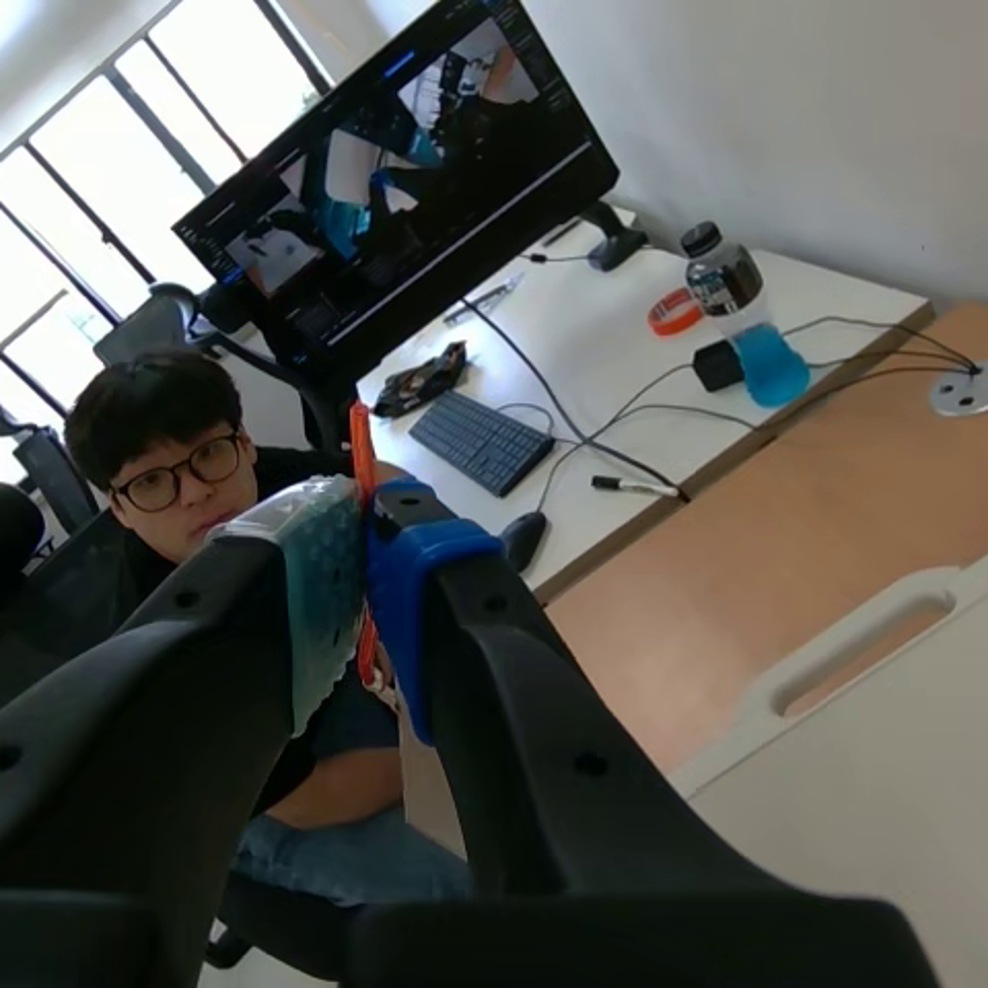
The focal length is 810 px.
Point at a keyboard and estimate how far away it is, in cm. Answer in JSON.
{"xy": [476, 437], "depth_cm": 130.8}
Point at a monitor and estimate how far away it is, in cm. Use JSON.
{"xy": [457, 145], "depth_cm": 123.2}
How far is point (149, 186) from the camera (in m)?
3.168
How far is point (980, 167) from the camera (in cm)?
72.8
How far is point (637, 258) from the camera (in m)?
1.462
